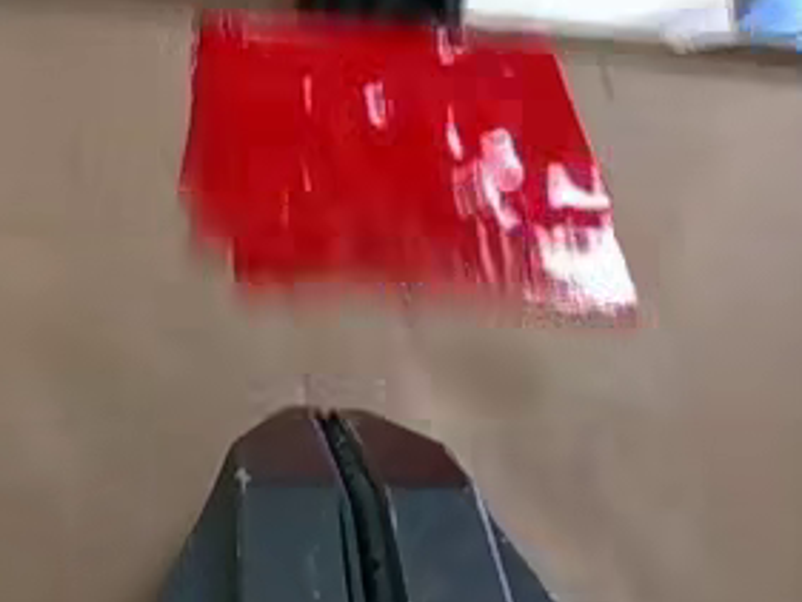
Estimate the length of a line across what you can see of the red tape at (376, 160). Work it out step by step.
Physical span ~ 5.1 cm
Edge pixels: (189, 141), (603, 183)
Span in the image = sqrt((603 - 189)**2 + (183 - 141)**2) = 416 px
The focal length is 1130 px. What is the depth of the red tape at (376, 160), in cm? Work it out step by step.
Depth = focal length * physical span / span in the image = 1130 * 5.1 / 416 = 13.9 cm
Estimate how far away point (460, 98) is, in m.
0.147
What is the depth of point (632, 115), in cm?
14.7
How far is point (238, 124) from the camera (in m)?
0.138
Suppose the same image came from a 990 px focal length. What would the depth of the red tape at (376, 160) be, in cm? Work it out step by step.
Depth = focal length * physical span / span in the image = 990 * 5.1 / 416 = 12.1 cm
